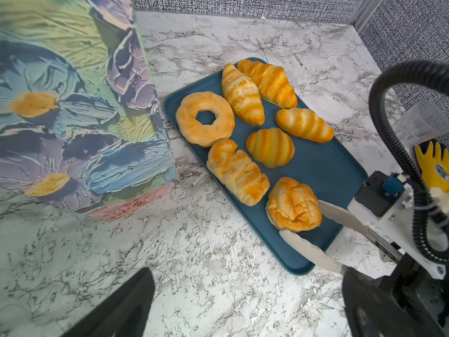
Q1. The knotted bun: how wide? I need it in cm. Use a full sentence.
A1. The span of the knotted bun from edge to edge is 8.5 cm.

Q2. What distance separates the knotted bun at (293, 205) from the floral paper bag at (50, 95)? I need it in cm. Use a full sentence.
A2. The knotted bun and the floral paper bag are 28.2 cm apart.

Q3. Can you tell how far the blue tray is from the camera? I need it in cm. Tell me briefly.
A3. The depth of the blue tray is 40.2 cm.

